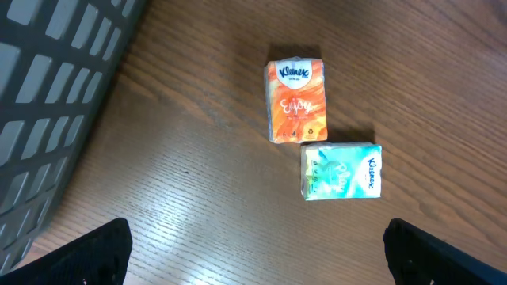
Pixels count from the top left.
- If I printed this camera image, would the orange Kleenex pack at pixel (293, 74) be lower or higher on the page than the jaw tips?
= higher
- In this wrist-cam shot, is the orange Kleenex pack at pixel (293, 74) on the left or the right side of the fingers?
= right
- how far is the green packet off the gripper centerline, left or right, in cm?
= 7.9 right
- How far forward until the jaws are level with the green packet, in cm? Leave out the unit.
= 13.3
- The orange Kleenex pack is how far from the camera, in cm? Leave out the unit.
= 22.9
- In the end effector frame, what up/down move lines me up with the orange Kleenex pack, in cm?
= 2.6 up
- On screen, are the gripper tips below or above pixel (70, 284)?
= above
